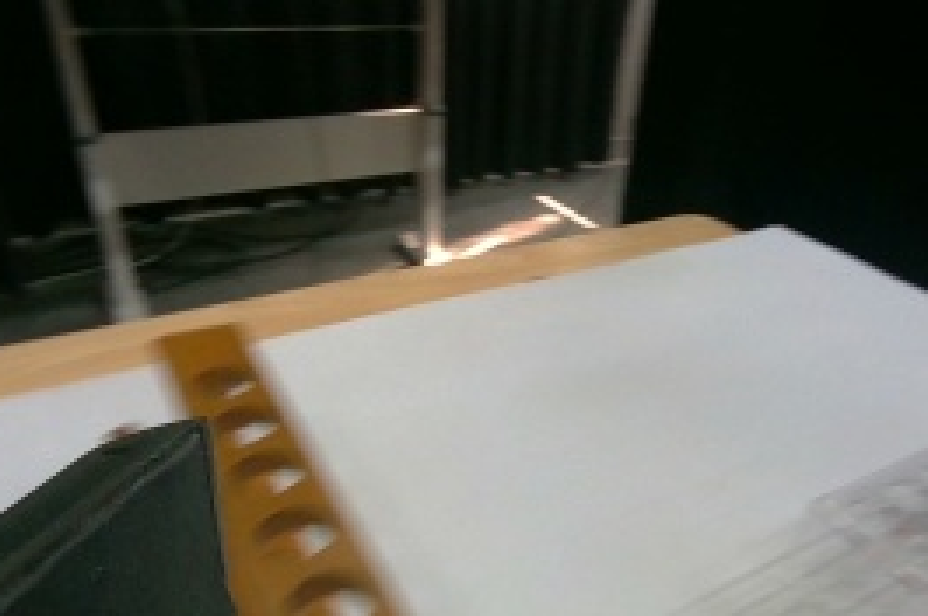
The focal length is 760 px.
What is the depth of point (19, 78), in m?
1.770
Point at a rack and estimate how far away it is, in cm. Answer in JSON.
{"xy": [190, 162], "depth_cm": 163.2}
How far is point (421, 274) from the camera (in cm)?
61.5
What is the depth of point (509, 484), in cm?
38.1
